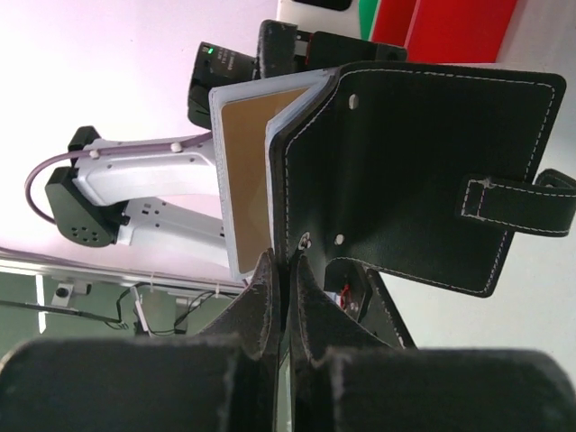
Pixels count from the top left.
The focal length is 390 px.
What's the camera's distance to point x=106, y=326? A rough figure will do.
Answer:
97cm
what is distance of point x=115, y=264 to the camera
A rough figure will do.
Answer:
94cm
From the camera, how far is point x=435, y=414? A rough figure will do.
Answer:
3cm
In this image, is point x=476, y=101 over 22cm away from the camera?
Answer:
No
